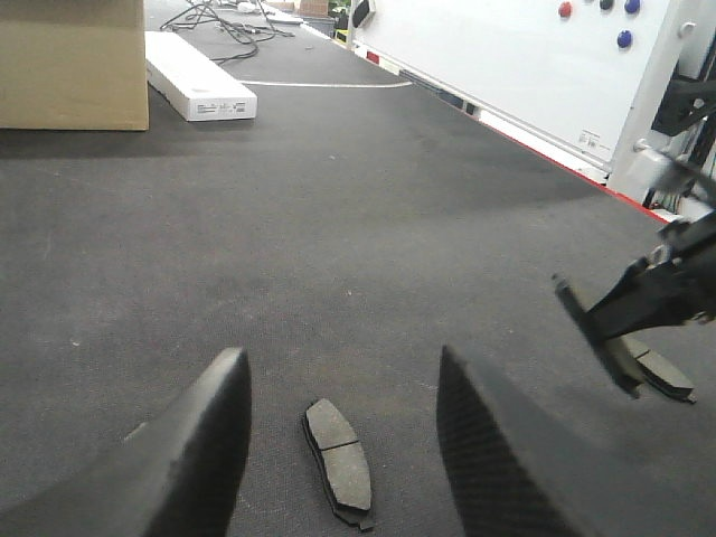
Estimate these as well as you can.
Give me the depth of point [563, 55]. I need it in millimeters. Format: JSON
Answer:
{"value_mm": 1147}
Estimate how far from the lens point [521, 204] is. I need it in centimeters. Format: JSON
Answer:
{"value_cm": 93.0}
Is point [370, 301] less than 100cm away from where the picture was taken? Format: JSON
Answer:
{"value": true}
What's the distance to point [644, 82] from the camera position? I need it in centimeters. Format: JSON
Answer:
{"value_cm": 98.6}
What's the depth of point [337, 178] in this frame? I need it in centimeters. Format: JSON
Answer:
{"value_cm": 91.8}
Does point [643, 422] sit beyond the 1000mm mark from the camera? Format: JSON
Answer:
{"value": false}
